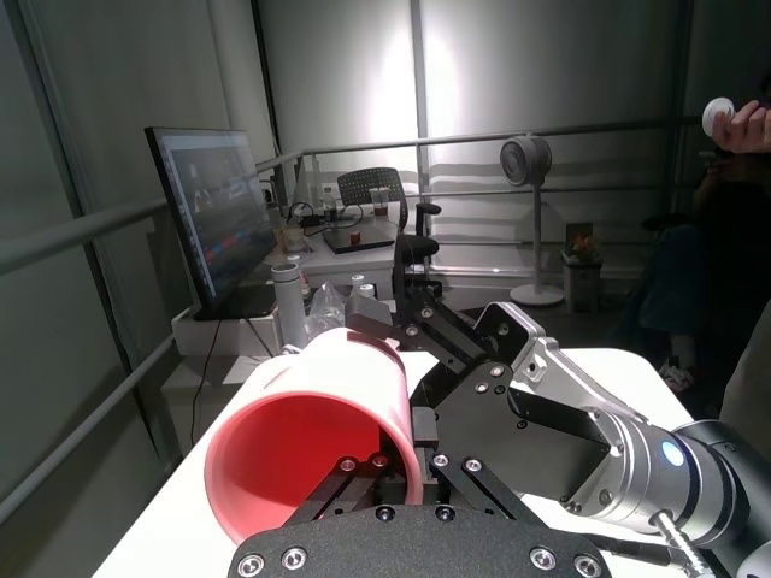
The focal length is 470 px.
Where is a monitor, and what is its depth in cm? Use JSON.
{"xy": [205, 167], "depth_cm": 108.7}
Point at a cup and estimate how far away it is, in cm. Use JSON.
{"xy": [295, 410], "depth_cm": 20.7}
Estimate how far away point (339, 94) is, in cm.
322.5
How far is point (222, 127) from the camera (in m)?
2.381
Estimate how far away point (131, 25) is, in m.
1.606
